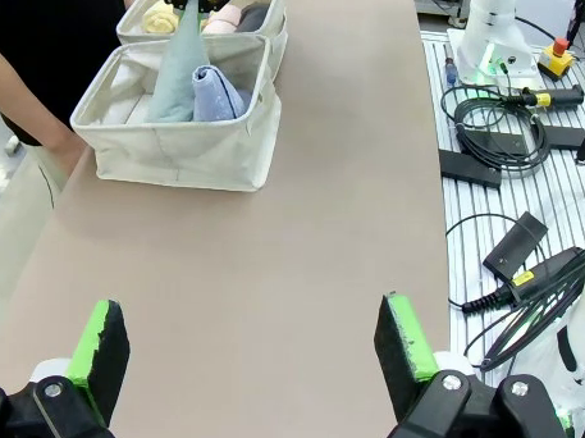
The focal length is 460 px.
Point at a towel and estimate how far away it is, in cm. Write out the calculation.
Pixel: (172, 101)
Edge pixels: (164, 55), (201, 65)
Span in pixels = sqrt((201 - 164)**2 + (65 - 55)**2) = 38 px
Physical span ~ 5.6 cm
Distance from the camera = focal length * physical span / span in pixels = 460 * 5.6 / 38 = 67.8 cm
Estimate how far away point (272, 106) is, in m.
0.76
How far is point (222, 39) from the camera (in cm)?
73.2
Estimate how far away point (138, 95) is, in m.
0.84
